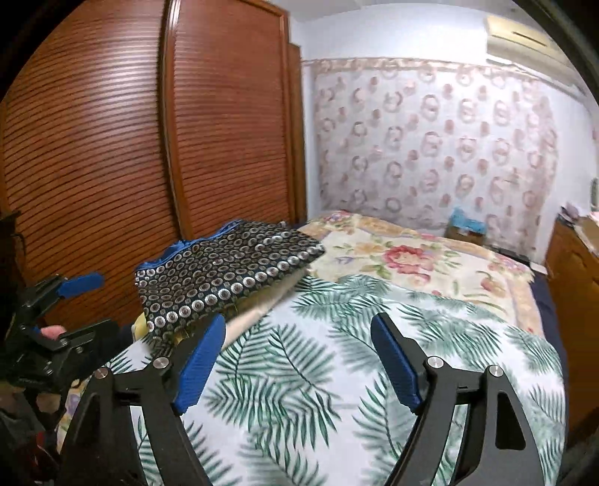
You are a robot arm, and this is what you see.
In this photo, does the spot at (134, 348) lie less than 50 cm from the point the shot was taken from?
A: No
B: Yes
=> B: Yes
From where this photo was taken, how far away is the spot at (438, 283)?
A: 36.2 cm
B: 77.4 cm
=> B: 77.4 cm
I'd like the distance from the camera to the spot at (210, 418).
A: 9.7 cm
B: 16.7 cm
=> B: 16.7 cm
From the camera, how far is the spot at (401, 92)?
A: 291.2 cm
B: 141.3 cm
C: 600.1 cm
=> B: 141.3 cm
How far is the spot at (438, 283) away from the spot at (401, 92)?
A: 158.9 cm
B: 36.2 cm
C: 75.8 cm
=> A: 158.9 cm
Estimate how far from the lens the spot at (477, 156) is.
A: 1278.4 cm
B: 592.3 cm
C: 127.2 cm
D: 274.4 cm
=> C: 127.2 cm
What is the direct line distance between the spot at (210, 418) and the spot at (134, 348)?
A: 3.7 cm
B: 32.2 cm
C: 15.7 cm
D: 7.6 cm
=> C: 15.7 cm
